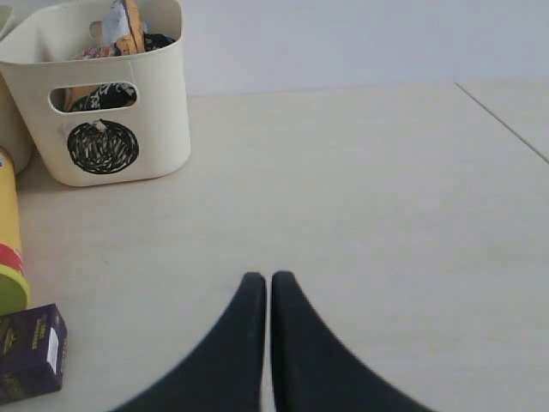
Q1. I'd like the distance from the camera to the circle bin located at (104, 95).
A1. I'd say 46.6 centimeters.

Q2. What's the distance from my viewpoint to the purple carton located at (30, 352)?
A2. 27.1 centimeters from the camera.

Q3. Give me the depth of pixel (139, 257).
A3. The depth is 38.0 centimeters.

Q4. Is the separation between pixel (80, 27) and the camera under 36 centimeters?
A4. No

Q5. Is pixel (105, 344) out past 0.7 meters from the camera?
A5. No

